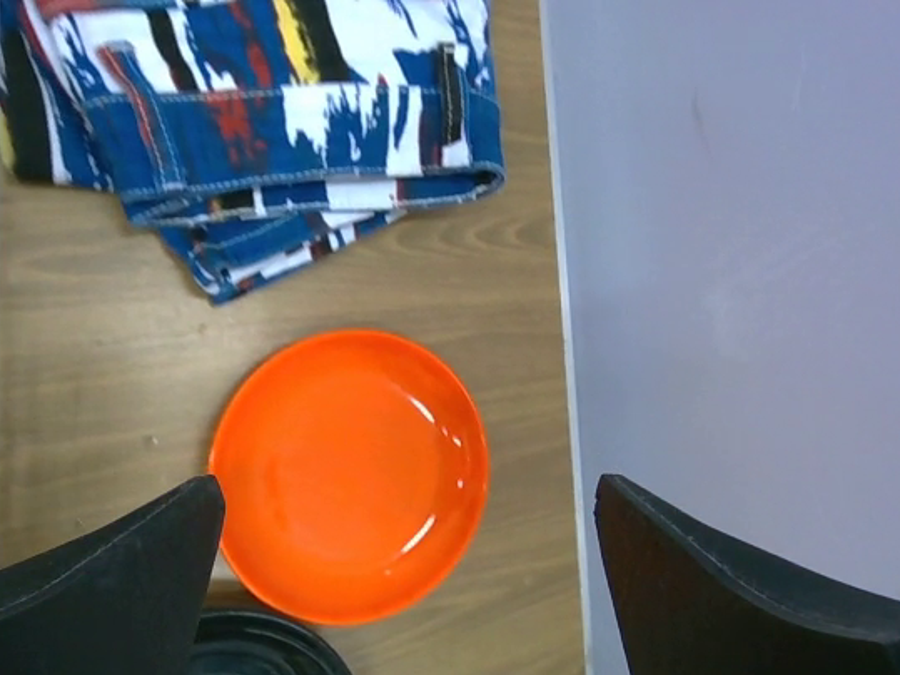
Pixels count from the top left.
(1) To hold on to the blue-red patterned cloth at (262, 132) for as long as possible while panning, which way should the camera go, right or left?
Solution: left
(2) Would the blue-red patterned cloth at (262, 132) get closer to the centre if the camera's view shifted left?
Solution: yes
